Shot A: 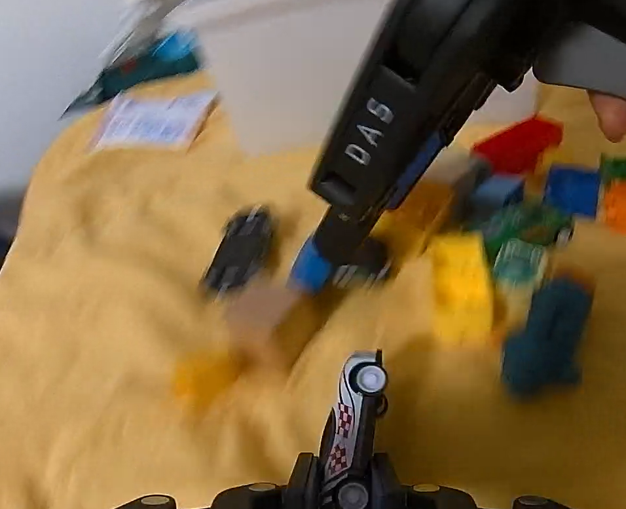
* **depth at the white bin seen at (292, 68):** 329mm
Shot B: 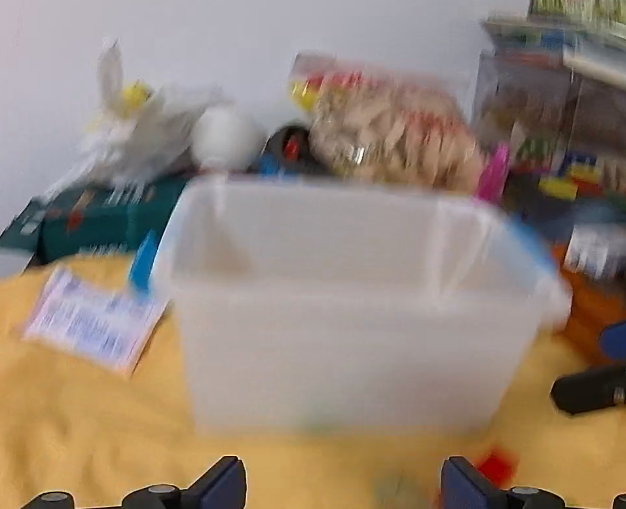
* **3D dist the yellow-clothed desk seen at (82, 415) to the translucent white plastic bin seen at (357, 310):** 219mm
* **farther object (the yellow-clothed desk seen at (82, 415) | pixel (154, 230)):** pixel (154, 230)
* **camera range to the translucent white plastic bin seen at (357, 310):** 270mm
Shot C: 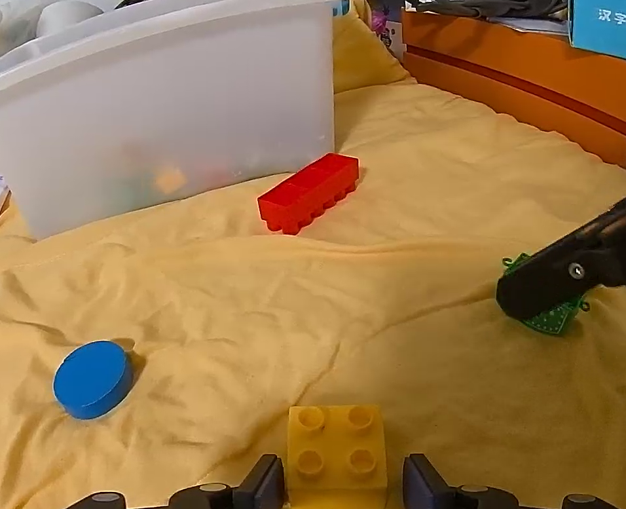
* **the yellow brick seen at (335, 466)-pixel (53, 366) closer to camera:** the yellow brick seen at (335, 466)
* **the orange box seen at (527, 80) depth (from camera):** 379mm
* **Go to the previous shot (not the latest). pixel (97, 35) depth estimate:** 580mm
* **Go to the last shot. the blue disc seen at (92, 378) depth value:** 195mm
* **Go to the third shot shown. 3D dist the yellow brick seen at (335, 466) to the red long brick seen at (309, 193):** 182mm
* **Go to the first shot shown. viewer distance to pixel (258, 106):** 350mm
